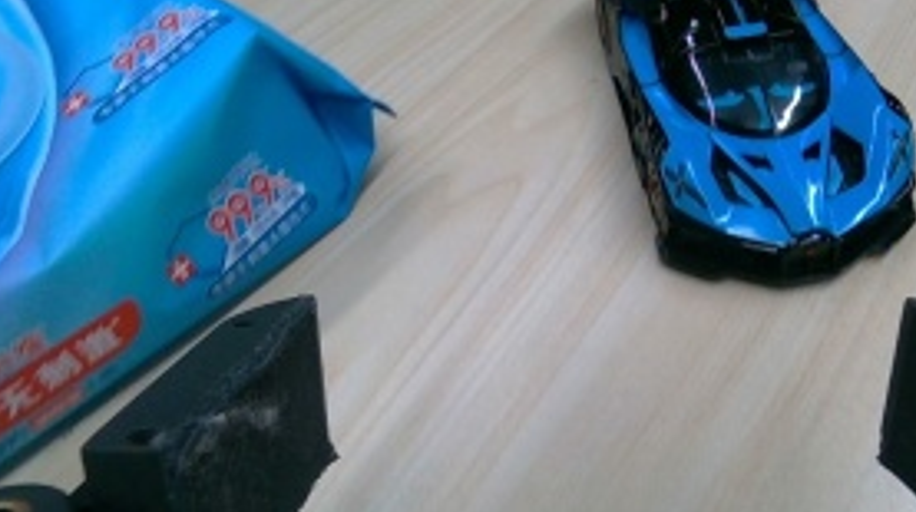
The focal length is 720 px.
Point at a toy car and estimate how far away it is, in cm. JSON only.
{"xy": [772, 146], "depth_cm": 18.3}
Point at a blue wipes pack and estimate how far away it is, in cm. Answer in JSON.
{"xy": [107, 146], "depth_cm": 15.9}
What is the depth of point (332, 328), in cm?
18.9
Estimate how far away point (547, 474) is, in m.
0.157
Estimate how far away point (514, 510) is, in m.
0.152
